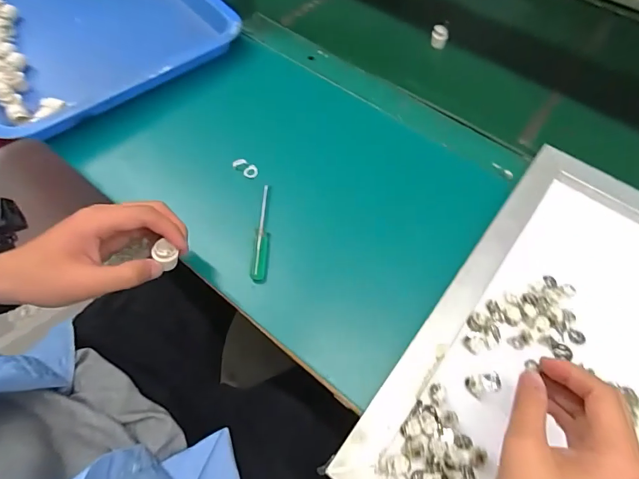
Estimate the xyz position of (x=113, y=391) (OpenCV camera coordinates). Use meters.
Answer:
(-0.228, 0.169, 0.474)

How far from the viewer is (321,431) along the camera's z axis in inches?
20.26

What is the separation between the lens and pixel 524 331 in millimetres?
357

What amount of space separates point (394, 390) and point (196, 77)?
1.612 feet

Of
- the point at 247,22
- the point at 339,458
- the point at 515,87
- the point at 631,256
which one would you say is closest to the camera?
the point at 339,458

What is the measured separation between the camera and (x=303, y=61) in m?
0.564

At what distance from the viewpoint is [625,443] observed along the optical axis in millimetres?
208

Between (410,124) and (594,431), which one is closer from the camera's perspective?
(594,431)

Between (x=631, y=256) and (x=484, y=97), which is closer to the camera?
(x=631, y=256)

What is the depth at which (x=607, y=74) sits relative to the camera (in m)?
0.535

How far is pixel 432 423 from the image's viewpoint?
12.82 inches

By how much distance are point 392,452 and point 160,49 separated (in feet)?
2.239

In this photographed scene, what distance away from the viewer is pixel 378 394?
336mm

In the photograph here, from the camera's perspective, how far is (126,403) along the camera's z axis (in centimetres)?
46.6

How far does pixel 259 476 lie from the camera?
1.594ft

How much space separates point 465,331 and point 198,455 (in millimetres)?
324

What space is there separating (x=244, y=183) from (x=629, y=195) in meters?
0.488

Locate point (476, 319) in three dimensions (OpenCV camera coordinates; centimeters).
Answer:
(15.2, 7.6, 36.6)

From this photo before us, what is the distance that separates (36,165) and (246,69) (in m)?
0.729

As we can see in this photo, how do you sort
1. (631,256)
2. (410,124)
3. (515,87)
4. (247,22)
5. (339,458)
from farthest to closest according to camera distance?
1. (247,22)
2. (515,87)
3. (410,124)
4. (631,256)
5. (339,458)

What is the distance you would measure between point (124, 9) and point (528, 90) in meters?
0.715

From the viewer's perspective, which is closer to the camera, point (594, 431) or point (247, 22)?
point (594, 431)

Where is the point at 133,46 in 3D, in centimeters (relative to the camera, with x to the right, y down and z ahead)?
(-32.8, -34.7, 70.8)
